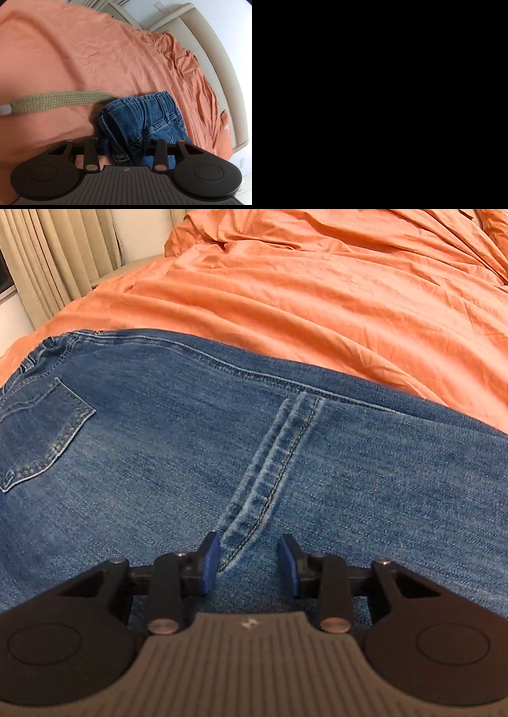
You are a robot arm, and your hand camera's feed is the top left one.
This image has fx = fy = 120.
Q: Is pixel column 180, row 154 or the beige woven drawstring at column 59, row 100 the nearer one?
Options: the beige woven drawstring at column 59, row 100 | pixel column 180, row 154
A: pixel column 180, row 154
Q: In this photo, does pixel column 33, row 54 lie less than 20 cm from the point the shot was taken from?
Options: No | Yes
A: Yes
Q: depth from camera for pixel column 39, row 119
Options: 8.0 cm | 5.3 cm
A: 8.0 cm
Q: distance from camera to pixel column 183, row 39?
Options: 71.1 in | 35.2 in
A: 35.2 in
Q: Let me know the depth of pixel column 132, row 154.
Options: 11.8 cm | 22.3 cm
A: 11.8 cm
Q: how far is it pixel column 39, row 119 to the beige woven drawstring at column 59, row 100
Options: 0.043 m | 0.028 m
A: 0.028 m
